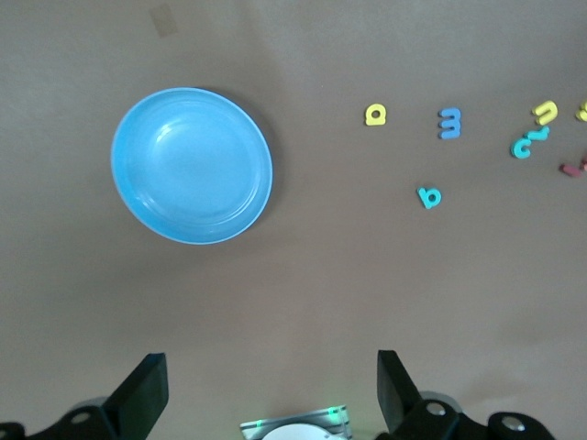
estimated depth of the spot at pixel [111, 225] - 488 millimetres.
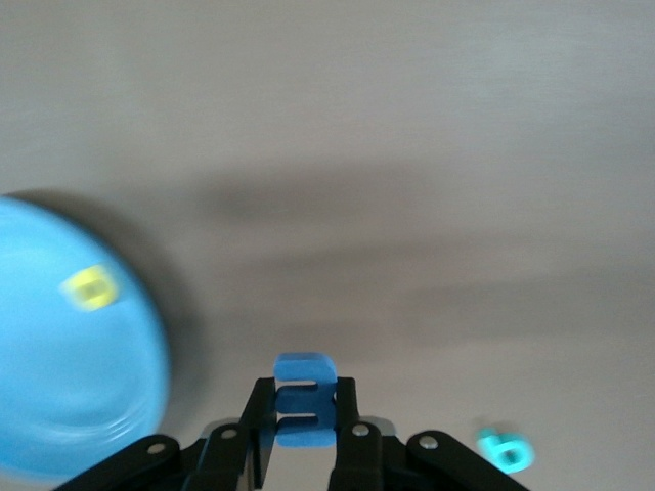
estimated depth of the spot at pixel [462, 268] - 217 millimetres.
